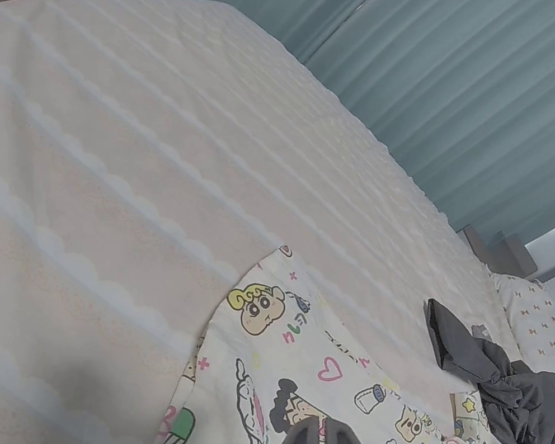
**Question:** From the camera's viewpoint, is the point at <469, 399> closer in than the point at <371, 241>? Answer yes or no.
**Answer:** Yes.

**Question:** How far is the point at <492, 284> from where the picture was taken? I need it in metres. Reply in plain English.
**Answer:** That's 1.116 m.

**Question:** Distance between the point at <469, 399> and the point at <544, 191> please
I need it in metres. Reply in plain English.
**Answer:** 1.616 m or so.

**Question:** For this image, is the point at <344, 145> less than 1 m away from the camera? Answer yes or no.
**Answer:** Yes.

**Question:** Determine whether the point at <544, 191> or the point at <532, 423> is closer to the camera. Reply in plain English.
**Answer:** The point at <532, 423>.

